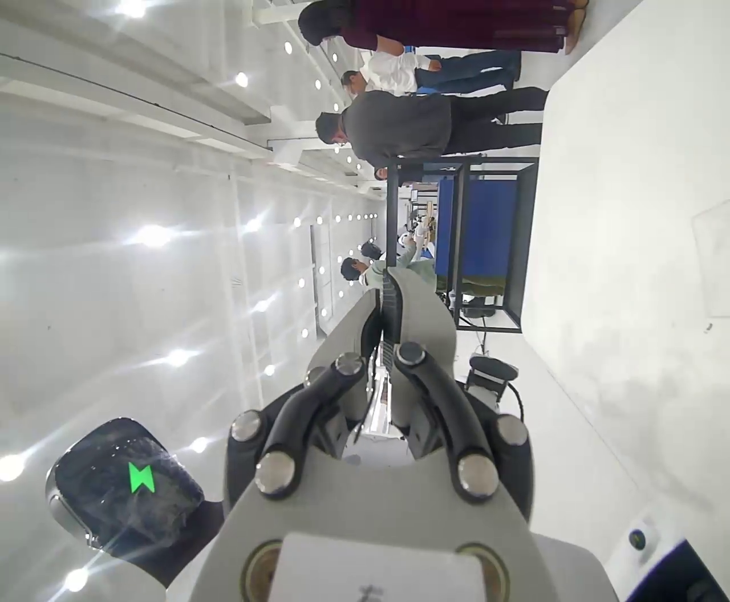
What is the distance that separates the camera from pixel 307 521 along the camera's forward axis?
54mm

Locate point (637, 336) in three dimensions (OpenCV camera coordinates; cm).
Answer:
(33.7, 5.7, 34.3)

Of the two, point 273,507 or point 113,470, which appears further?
point 113,470

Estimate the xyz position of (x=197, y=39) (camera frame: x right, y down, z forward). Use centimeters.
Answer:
(-186.1, -264.3, 259.8)

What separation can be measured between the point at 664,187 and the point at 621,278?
0.127 meters

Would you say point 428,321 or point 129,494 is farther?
point 129,494

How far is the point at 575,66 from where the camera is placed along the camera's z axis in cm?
47.6

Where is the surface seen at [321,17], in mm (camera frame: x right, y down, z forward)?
(-294, -1491, 1393)

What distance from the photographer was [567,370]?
0.504 meters

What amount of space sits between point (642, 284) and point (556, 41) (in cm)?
189.5

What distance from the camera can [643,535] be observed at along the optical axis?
0.579 meters

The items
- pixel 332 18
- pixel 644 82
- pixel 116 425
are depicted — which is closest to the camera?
pixel 644 82

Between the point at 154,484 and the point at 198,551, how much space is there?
0.124 m

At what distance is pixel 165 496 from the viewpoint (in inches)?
15.79

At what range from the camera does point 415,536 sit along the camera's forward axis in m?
0.051

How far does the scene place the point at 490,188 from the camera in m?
1.601

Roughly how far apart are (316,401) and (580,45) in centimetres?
231.5

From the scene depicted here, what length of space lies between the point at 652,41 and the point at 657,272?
0.286m

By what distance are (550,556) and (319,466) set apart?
594mm

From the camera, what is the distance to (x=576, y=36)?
4.603 ft

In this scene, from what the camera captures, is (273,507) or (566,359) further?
(566,359)

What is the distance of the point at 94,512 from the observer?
341 mm

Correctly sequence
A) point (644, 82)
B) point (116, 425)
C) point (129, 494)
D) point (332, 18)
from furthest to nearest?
point (332, 18), point (116, 425), point (129, 494), point (644, 82)
